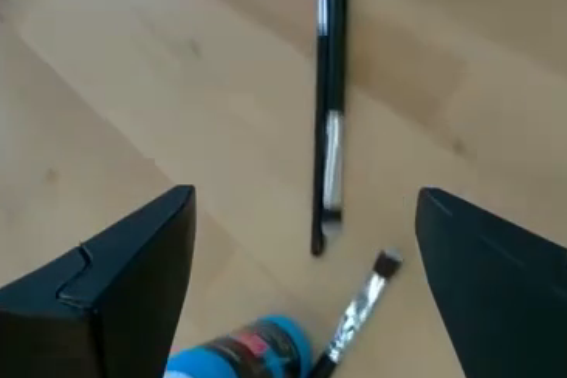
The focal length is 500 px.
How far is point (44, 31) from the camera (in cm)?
33.0
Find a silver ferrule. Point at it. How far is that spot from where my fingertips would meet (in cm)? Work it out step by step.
Where the fingertips would meet: pixel (305, 208), depth ~ 11.0 cm
Silver ferrule: pixel (358, 310), depth ~ 21.3 cm
Ahead = object depth - fingertip depth = 21.3 - 11.0 = 10.3 cm
Right of the fingertips ~ 3.2 cm
Down from the fingertips ~ 6.2 cm
Straight-line distance = sqrt(ahead**2 + right**2 + down**2) = sqrt(10.3**2 + 3.2**2 + 6.2**2) = 12.4 cm
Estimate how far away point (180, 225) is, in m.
0.090
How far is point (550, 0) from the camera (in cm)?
20.0
